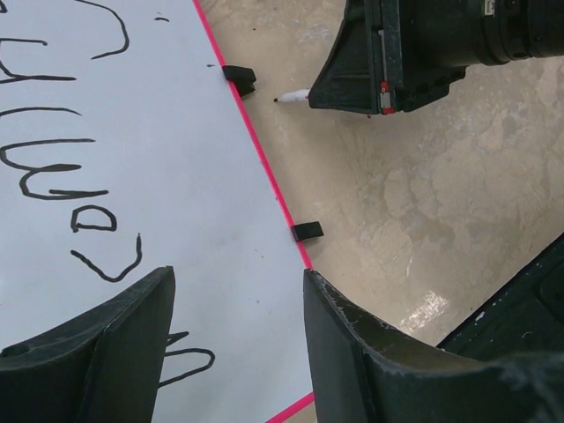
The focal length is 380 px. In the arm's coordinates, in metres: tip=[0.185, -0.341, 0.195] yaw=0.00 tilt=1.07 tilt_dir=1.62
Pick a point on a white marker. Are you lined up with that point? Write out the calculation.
White marker: at (296, 96)
Going straight down, the gripper lands at: (258, 289)
Offset right in the image ≈ 0.032 m
Offset up in the image ≈ 0.175 m
Image right, in the arm's axes = (cos(yaw), sin(yaw)) = (cos(0.00), sin(0.00)) = (1.000, 0.000)
Image up, in the arm's axes = (-sin(yaw), cos(yaw)) = (0.000, 1.000)
Move = offset right × image right + offset up × image up = 0.032 × (1.000, 0.000) + 0.175 × (0.000, 1.000) = (0.032, 0.175) m
Target = tip + move = (0.185, -0.341) + (0.032, 0.175) = (0.217, -0.166) m
Distance to move = √(0.032² + 0.175²) = 0.178 m
Lined up (within 0.02 m)? 0.178 ≥ 0.02, so no
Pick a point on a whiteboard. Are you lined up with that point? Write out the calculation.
Whiteboard: at (70, 169)
Going straight down, the gripper lands at: (258, 289)
Offset right in the image ≈ -0.117 m
Offset up in the image ≈ 0.072 m
Image right, in the arm's axes = (cos(yaw), sin(yaw)) = (cos(0.00), sin(0.00)) = (1.000, 0.000)
Image up, in the arm's axes = (-sin(yaw), cos(yaw)) = (0.000, 1.000)
Move = offset right × image right + offset up × image up = -0.117 × (1.000, 0.000) + 0.072 × (0.000, 1.000) = (-0.117, 0.072) m
Target = tip + move = (0.185, -0.341) + (-0.117, 0.072) = (0.068, -0.269) m
Distance to move = √((-0.117)² + 0.072²) = 0.137 m
Lined up (within 0.02 m)? 0.137 ≥ 0.02, so no
